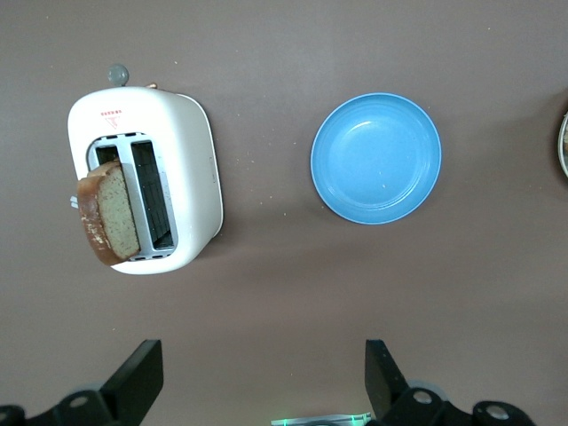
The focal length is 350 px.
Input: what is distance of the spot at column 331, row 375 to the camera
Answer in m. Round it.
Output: About 0.64 m
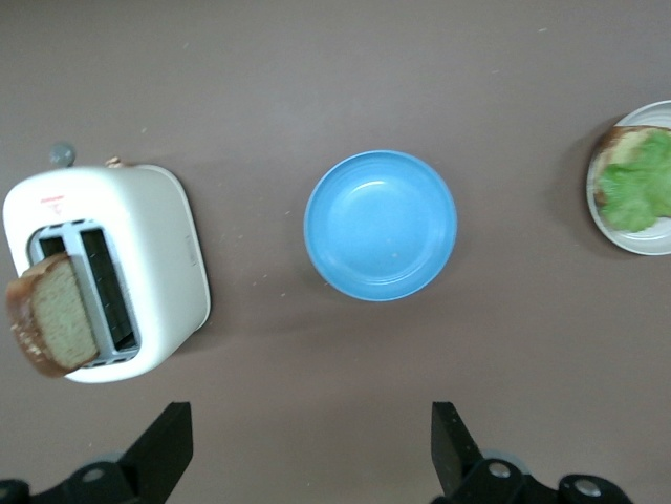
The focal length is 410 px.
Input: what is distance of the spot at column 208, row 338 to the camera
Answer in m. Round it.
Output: About 0.59 m
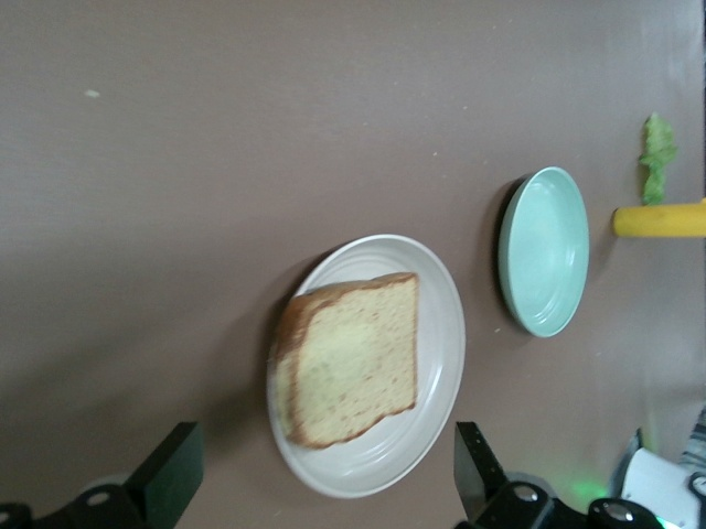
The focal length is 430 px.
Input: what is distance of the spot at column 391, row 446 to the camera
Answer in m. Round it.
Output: About 0.36 m
